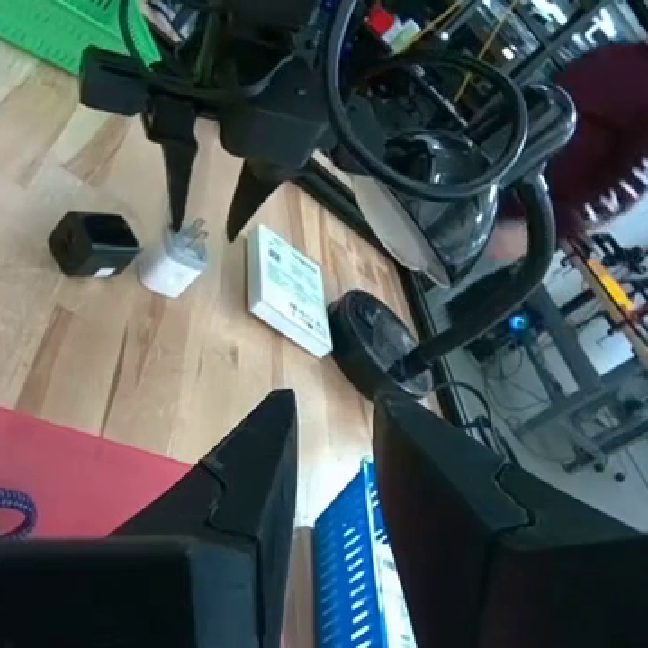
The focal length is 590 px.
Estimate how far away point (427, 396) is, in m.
0.61
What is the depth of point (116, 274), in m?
0.38
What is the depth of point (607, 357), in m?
3.35
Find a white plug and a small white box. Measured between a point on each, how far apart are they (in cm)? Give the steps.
White plug: at (171, 263), depth: about 39.0 cm
Small white box: at (287, 287), depth: about 50.4 cm
Gap across the image: about 7.6 cm
Depth gap = 50.4 - 39.0 = 11.4 cm
Distance = sqrt(gap across the image^2 + depth gap^2) = sqrt(7.6^2 + 11.4^2) = 13.7 cm
